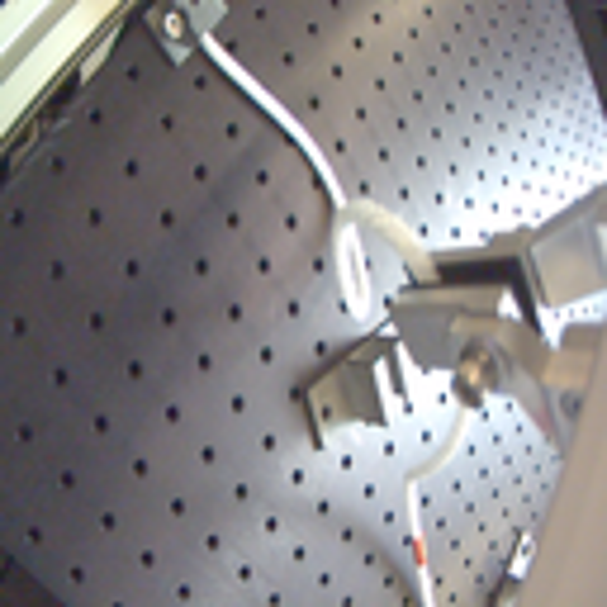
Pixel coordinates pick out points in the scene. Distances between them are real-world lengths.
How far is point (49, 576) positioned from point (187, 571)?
6.9cm

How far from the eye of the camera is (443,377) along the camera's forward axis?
340 mm

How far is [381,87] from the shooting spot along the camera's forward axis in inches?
12.15

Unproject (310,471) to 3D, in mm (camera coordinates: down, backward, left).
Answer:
(70, -275, -1)

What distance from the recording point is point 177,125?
0.228 m

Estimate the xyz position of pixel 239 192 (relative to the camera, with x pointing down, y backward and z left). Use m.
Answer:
(-0.044, -0.248, 0.035)

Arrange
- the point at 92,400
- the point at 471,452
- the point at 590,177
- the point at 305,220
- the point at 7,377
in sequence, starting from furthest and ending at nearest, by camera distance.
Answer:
the point at 590,177, the point at 471,452, the point at 305,220, the point at 92,400, the point at 7,377

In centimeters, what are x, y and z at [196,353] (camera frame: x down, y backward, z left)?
(1.7, -23.6, 5.3)

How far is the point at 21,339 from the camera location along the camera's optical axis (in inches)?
7.40

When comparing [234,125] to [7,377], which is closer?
[7,377]

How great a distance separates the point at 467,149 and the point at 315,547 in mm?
238

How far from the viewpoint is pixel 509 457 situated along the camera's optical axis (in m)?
0.393

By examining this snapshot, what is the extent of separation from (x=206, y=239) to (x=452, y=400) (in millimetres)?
202

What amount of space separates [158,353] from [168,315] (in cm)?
1.8

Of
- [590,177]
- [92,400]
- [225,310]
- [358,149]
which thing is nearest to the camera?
[92,400]

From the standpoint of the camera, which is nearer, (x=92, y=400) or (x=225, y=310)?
(x=92, y=400)

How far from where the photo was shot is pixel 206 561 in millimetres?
238

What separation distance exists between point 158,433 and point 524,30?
1.328 feet

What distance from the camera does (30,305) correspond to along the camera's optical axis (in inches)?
7.50

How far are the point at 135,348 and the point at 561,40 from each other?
48.0 cm

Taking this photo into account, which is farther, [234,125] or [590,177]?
[590,177]

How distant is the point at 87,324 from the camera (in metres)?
0.206

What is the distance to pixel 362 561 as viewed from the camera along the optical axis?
29.9 cm
